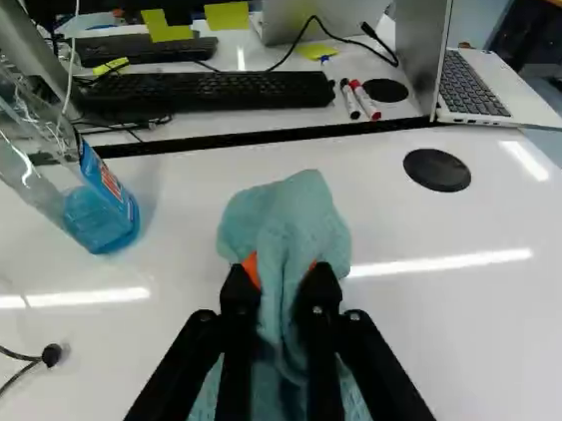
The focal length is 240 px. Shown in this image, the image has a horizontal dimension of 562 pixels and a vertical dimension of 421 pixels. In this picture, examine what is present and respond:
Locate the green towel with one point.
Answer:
(283, 217)

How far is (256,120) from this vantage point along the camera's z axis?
0.42 m

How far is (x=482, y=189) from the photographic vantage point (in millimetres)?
327

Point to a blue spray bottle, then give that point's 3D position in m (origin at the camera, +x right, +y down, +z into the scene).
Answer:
[100,208], at (-0.177, -0.002, 0.230)

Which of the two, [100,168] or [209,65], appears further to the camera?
[209,65]

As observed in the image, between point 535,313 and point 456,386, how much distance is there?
0.12m

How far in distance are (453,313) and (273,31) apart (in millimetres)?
663

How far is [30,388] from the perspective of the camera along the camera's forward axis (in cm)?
18.9

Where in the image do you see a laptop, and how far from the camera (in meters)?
(488, 87), 0.458 meters

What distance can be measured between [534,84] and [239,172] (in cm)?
306.4

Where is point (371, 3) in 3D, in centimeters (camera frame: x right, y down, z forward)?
(21.4, -48.8, 56.6)

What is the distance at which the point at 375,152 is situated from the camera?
14.74 inches

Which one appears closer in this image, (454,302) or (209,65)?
(454,302)

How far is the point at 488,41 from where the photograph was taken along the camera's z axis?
187.1 centimetres

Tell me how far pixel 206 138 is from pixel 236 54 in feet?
1.08

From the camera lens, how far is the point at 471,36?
1865mm

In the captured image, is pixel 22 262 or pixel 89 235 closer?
pixel 89 235

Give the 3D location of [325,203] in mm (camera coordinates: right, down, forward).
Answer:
(28, -5, 149)

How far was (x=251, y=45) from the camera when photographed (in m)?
0.62

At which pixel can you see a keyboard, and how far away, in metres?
(210, 89), 0.424 metres

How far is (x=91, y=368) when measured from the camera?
0.658 feet
